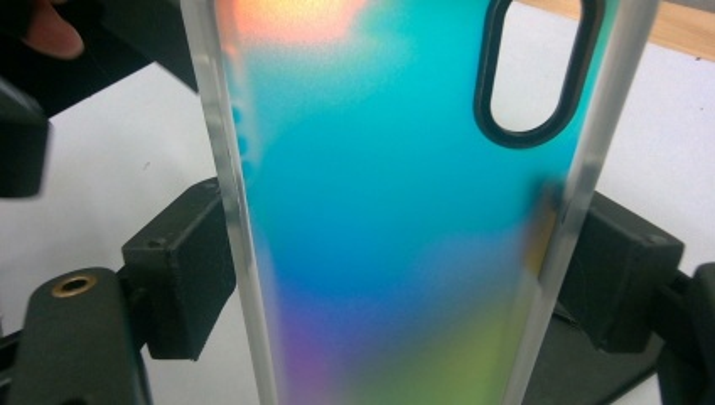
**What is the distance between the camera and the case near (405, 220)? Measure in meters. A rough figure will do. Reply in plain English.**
The depth is 0.08 m.

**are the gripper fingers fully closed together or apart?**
They're apart, with the phone case between them.

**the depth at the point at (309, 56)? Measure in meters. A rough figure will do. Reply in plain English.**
Roughly 0.06 m from the viewpoint.

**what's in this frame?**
A translucent phone case with a colorful gradient back is held between two black gripper fingers over a white surface.

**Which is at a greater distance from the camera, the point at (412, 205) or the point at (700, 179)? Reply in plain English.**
The point at (700, 179), it's more distant.

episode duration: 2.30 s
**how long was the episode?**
2.30 s

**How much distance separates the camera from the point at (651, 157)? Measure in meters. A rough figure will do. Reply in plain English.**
The depth is 0.23 m.

